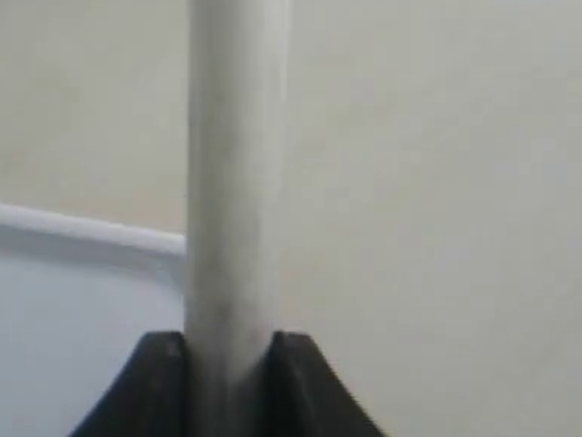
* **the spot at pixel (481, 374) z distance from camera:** 31 cm
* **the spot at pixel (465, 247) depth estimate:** 30 cm
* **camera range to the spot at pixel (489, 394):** 31 cm
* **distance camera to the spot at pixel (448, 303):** 30 cm
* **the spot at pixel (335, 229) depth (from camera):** 28 cm
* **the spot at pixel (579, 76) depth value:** 30 cm
